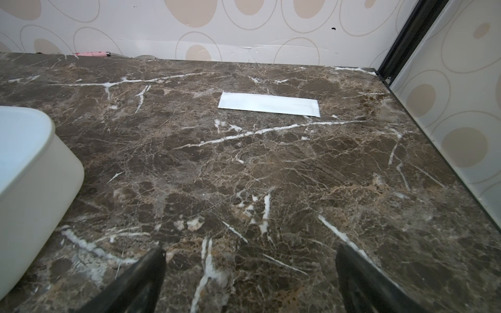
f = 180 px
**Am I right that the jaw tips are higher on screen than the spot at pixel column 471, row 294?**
Yes.

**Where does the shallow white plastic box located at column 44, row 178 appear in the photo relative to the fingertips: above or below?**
Above.

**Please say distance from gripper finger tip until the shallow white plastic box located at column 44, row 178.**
0.172 m.

